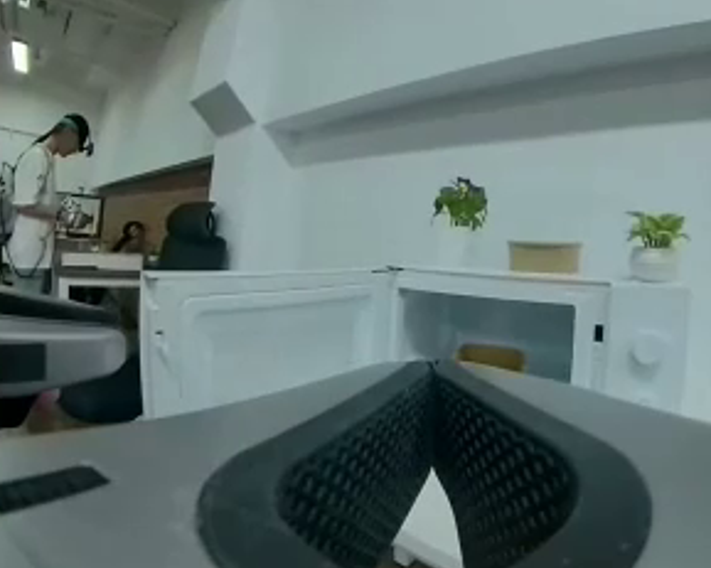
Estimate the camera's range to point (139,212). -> 135.1 inches
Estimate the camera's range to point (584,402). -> 3.2 inches
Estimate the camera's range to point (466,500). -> 3.8 inches
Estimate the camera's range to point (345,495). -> 3.3 inches
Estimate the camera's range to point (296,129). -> 55.6 inches
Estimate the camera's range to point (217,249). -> 59.9 inches
